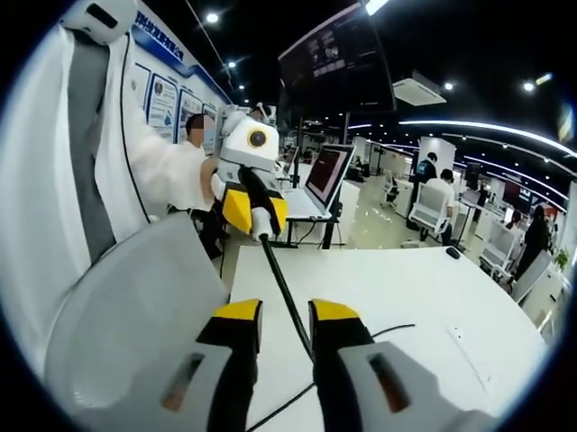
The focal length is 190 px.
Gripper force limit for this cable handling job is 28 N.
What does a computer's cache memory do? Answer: It keeps frequently used data close to the processor so it can be accessed faster.
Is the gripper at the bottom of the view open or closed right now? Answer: Open.
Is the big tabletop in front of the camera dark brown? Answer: No, it's white.
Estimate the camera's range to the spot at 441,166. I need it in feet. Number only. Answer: 14.4
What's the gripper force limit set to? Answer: The gripper force limit is 28 N.
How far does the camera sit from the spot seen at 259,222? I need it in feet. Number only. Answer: 0.6
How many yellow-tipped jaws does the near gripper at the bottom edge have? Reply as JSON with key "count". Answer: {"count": 2}
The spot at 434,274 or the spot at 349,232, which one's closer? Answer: spot at 434,274
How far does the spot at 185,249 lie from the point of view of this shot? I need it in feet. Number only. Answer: 1.1
